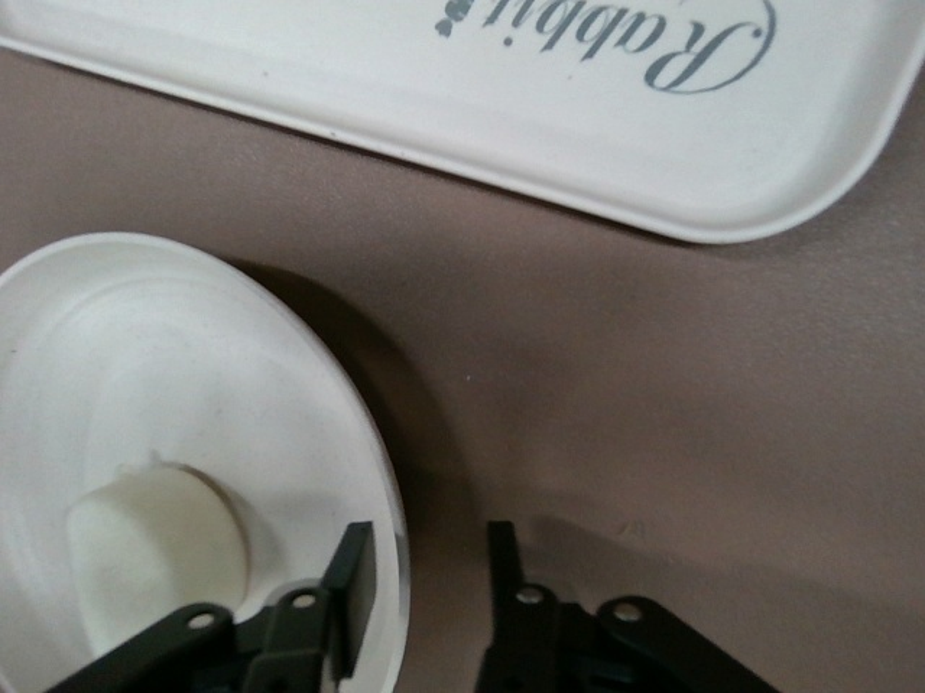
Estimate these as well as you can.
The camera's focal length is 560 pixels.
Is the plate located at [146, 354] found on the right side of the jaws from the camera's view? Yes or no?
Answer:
No.
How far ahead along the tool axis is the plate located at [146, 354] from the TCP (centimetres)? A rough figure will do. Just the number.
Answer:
4
